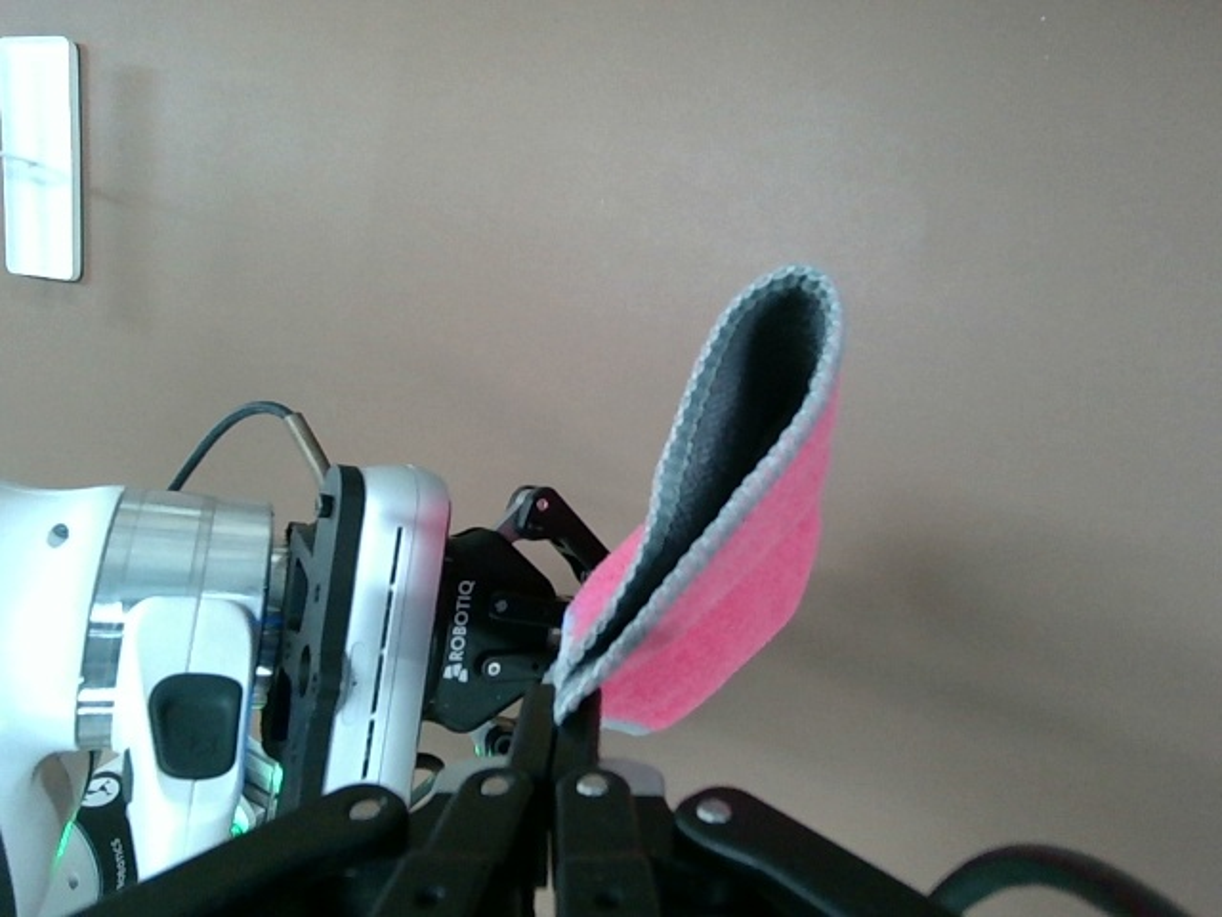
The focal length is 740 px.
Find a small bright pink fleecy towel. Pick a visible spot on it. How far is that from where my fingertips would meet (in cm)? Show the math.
Where the fingertips would meet: at (567, 730), depth ~ 16.4 cm
Small bright pink fleecy towel: at (707, 581), depth ~ 15.7 cm
Forward = object depth - fingertip depth = 15.7 - 16.4 = -0.7 cm
Right of the fingertips ~ 3.0 cm
Down from the fingertips ~ -3.4 cm
Total distance = sqrt(forward**2 + right**2 + down**2) = sqrt((-0.7)**2 + 3.0**2 + (-3.4)**2) = 4.6 cm
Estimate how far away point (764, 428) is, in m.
0.173
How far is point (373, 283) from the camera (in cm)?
66.1
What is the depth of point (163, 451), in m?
0.783
